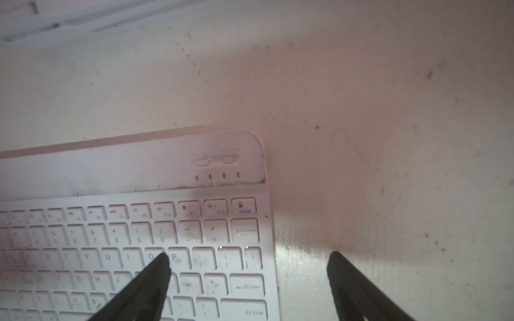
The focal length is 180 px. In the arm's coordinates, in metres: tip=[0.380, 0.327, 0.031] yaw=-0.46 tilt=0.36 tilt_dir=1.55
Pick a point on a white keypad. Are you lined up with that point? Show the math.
White keypad: at (139, 236)
Going straight down, the gripper lands at: (254, 242)
Offset right in the image: about -0.080 m
Offset up in the image: about -0.003 m
Image right, in the arm's axes = (cos(yaw), sin(yaw)) = (cos(-0.46), sin(-0.46)) = (0.896, -0.444)
Image up, in the arm's axes = (-sin(yaw), cos(yaw)) = (0.444, 0.896)
Move = offset right * image right + offset up * image up = -0.080 * (0.896, -0.444) + (-0.003) * (0.444, 0.896) = (-0.073, 0.033) m
Target = tip + move = (0.380, 0.327) + (-0.073, 0.033) = (0.307, 0.360) m
Distance to move = sqrt((-0.073)^2 + 0.033^2) = 0.080 m
Lined up (within 0.02 m)? 0.080 >= 0.02, so no
